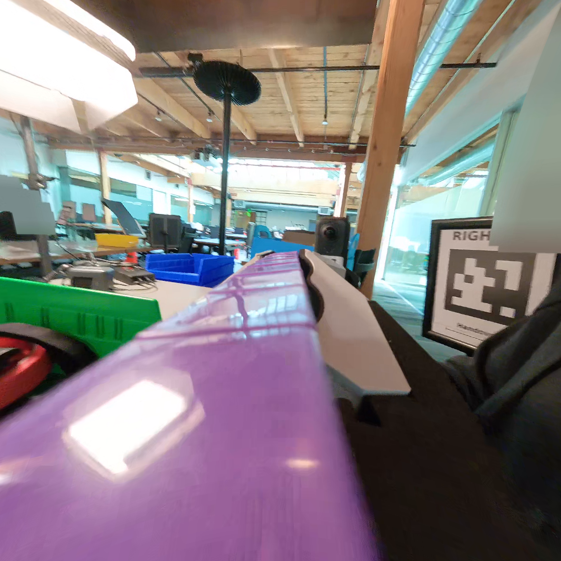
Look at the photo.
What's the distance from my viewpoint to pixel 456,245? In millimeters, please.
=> ~547 millimeters
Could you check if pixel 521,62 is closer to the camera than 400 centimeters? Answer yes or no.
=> yes
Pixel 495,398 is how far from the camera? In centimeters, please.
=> ~23.4 centimeters
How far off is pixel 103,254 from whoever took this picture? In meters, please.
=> ~1.891 meters
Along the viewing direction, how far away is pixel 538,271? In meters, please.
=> ~0.431 meters
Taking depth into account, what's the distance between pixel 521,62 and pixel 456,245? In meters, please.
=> ~3.004 meters
